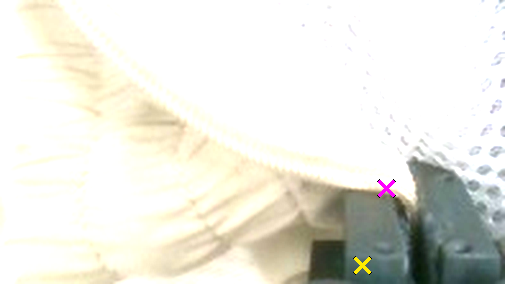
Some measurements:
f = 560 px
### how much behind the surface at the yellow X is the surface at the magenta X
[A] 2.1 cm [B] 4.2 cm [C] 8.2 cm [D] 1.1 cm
[A]

